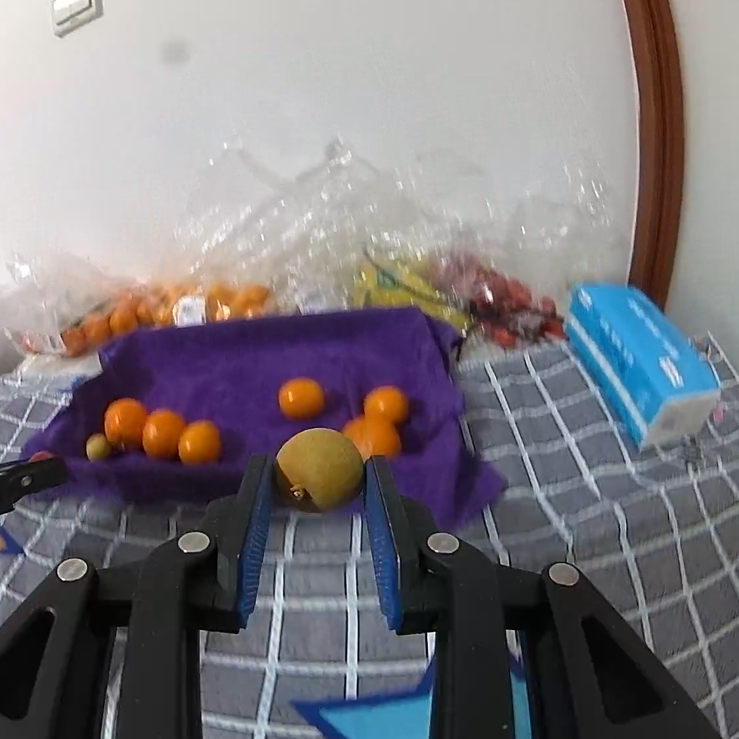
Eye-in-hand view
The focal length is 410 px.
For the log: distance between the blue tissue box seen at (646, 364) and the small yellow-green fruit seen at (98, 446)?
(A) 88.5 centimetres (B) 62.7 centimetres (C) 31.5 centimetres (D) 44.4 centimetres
(D)

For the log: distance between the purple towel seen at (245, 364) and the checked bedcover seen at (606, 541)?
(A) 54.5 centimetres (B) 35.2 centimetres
(B)

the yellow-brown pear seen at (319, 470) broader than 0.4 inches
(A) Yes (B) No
(A)

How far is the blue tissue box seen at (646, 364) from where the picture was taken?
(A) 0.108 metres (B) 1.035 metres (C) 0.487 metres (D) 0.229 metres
(D)

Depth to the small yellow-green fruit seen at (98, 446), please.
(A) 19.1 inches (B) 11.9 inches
(B)

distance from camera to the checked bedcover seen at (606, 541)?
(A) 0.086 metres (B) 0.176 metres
(B)

